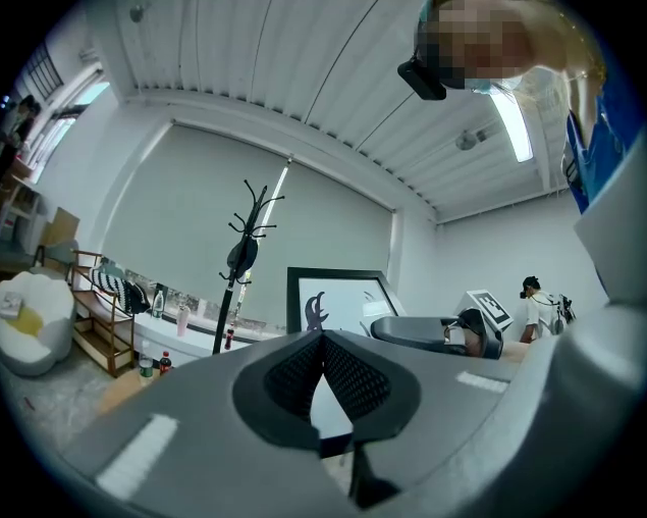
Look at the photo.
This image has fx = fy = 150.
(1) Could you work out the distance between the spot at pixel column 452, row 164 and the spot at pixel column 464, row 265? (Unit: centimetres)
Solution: Close to 140.8 centimetres.
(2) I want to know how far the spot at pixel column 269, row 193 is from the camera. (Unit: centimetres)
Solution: 122.9 centimetres, roughly.
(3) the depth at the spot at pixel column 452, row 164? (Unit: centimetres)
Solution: That's 140.7 centimetres.
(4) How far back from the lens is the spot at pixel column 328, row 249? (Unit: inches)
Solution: Its depth is about 55.1 inches.
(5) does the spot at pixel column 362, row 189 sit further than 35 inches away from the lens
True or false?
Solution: True
